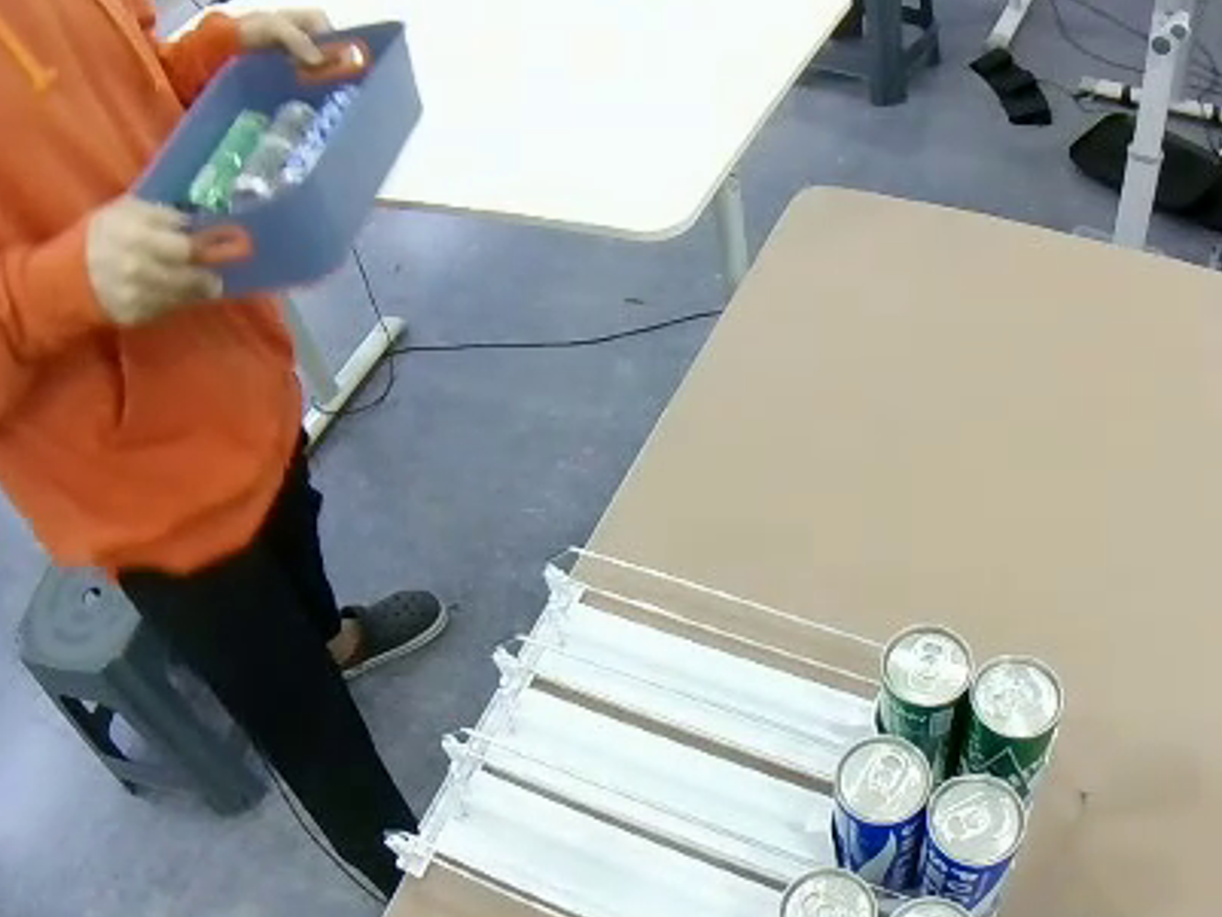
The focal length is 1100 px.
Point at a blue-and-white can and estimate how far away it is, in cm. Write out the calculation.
Position in the image: (882, 781)
Opposite edges: (835, 806), (925, 818)
Span in pixels = sqrt((925 - 835)^2 + (818 - 806)^2) = 91 px
True span: about 4.8 cm
Depth = focal length * true span / span in pixels = 1100 * 4.8 / 91 = 58.0 cm
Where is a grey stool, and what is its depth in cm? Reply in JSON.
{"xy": [89, 653], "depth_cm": 140.2}
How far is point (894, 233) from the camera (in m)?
1.02
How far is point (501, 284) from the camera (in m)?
2.39
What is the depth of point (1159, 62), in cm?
158.4
